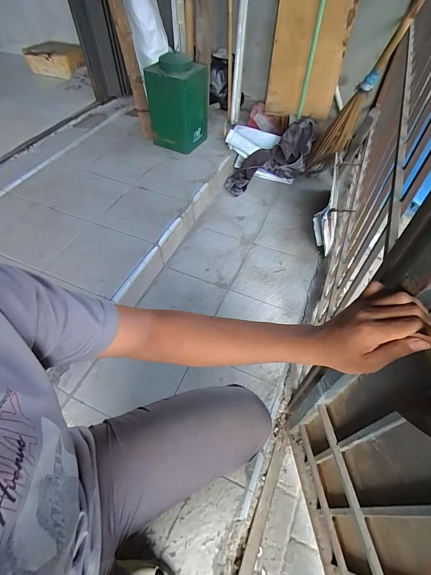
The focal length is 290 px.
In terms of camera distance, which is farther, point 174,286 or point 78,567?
point 174,286

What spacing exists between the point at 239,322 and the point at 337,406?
1.248ft

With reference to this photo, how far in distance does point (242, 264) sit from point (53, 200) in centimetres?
84.9

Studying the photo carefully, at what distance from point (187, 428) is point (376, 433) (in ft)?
1.094

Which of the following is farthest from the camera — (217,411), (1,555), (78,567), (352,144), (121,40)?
(352,144)

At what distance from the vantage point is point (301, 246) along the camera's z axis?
1299 mm

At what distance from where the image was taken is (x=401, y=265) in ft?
1.236

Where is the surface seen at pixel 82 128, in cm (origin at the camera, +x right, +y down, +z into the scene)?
(-70.0, -83.3, 152.8)

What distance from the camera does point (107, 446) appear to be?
0.512m

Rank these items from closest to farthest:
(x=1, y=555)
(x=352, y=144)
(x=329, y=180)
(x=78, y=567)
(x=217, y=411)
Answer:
1. (x=1, y=555)
2. (x=78, y=567)
3. (x=217, y=411)
4. (x=352, y=144)
5. (x=329, y=180)

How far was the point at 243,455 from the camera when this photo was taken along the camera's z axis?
553 millimetres

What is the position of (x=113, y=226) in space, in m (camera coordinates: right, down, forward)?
(-0.407, -0.245, 1.163)

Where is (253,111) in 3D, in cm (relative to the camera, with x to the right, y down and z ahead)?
(21.2, -97.4, 161.0)

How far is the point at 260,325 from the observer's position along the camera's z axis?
0.447 meters

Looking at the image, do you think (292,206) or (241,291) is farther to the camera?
(292,206)

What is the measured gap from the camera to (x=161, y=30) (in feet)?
4.544

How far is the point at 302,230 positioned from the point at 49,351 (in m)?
1.236

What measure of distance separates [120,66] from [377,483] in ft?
6.600

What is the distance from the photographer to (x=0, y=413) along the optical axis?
25.8 cm

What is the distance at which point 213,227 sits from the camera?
1.348 m

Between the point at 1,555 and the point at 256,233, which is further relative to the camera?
the point at 256,233

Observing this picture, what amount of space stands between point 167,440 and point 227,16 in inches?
69.81

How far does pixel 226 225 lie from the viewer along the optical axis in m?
1.361
